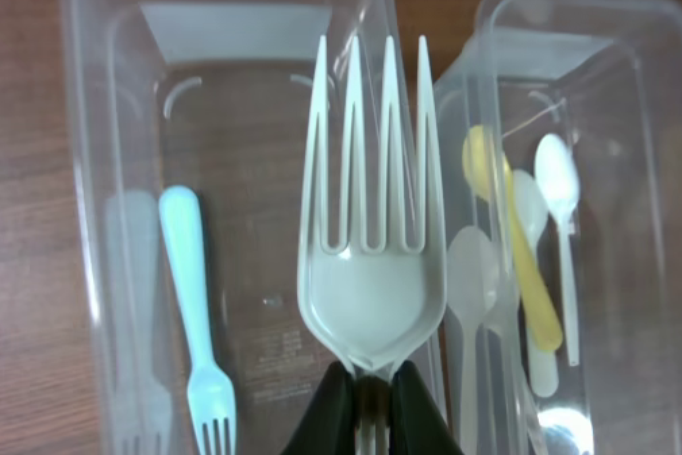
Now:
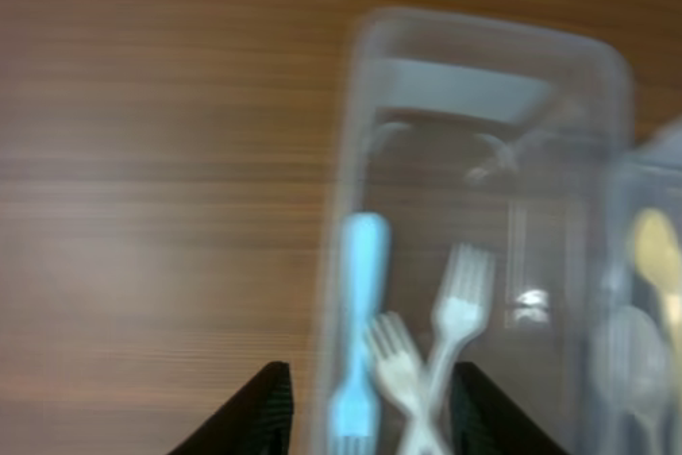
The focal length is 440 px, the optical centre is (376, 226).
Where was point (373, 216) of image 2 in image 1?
[178, 190]
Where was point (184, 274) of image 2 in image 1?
out of view
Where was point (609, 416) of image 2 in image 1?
[464, 334]
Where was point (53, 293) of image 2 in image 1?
out of view
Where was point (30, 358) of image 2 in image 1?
out of view
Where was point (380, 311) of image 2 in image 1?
[209, 291]
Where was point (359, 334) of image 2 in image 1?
[193, 319]
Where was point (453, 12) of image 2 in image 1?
out of view
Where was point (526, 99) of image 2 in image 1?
[314, 30]
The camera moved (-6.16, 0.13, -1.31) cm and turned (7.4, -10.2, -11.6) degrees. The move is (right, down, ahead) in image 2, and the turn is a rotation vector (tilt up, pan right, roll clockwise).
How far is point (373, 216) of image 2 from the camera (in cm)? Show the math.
Match in image 1: (178, 190)
Lens distortion: small
Without the rotation = (178, 190) rotated by (-7.4, 10.2, 11.6) degrees = (271, 218)
Shift in x = 271 - 373 = -102 px
Pixels from centre = 271 - 376 = -105 px
Depth = (focal length * move right - pixels from centre * move ahead) / shift = (440 * (-6.16) - (-105) * (-1.31)) / (-102) = (-2710.4 - 137.55) / (-102) = -2847.95 / (-102) = 27.9 cm
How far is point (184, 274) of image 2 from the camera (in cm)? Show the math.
Match in image 1: out of view, so can't triangulate
Depth by eye: about 27.5 cm
